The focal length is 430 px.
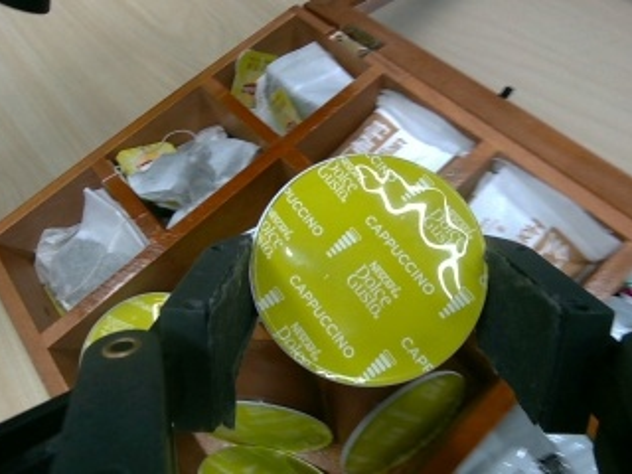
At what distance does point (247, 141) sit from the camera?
204 millimetres

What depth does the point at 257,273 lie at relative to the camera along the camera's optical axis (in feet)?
0.306

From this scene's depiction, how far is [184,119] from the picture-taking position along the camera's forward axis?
21.7 cm

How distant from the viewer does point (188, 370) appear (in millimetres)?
69

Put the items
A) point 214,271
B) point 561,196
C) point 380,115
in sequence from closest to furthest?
point 214,271 < point 561,196 < point 380,115

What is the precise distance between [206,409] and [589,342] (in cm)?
6.2

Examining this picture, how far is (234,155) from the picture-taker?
0.198m

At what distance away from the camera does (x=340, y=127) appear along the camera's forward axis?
0.651ft

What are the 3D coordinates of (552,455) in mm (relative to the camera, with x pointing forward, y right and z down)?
(131, 73, 68)

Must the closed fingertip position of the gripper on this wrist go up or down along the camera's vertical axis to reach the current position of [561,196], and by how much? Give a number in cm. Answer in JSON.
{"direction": "up", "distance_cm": 2.2}

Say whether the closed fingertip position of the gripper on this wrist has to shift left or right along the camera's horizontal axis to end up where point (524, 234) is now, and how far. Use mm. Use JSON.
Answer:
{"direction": "right", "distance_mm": 70}

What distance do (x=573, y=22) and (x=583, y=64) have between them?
0.112ft

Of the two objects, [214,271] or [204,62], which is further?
[204,62]

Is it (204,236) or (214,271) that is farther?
(204,236)

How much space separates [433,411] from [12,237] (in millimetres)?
194

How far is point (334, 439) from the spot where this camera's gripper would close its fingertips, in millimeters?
72

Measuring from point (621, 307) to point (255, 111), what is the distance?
188 millimetres

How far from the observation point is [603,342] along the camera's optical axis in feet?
0.217

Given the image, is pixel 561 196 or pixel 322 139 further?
pixel 322 139

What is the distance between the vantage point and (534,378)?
7.3 cm

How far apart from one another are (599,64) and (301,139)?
186mm

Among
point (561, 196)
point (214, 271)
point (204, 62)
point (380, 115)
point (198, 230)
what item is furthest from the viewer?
point (204, 62)

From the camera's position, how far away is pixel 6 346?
8.83 inches

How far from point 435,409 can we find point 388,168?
87mm

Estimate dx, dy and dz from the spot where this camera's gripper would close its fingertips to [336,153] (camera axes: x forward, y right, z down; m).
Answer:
(0.091, -0.001, -0.046)

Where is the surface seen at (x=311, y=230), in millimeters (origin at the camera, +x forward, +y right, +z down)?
(93, -1, -2)

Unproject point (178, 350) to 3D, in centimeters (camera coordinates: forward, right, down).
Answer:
(6.9, -2.2, 1.8)
